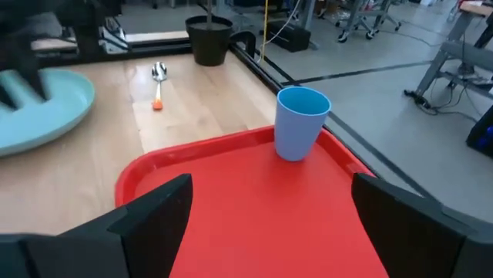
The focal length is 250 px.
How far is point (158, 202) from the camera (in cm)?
7.5
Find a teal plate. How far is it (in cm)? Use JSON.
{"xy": [35, 124], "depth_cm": 41.6}
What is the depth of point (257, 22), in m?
3.607
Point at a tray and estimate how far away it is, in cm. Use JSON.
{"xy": [274, 227], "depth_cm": 31.6}
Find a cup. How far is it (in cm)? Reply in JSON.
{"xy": [303, 104], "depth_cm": 39.2}
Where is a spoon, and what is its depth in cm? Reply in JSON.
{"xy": [159, 69], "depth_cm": 57.1}
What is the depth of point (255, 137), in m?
0.429
